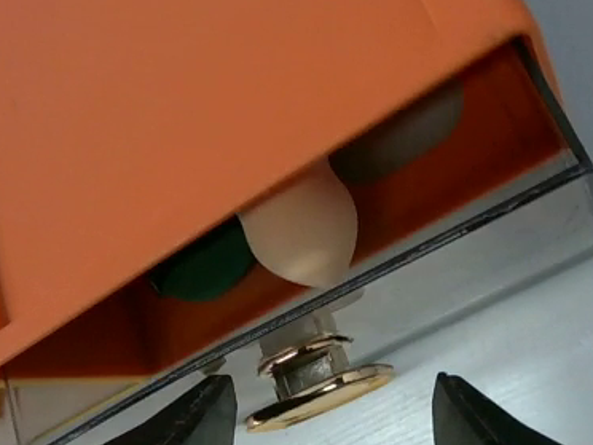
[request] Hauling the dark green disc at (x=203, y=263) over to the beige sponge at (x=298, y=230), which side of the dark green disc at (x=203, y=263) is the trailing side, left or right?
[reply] left
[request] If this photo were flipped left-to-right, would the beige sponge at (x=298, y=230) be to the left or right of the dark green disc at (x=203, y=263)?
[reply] left
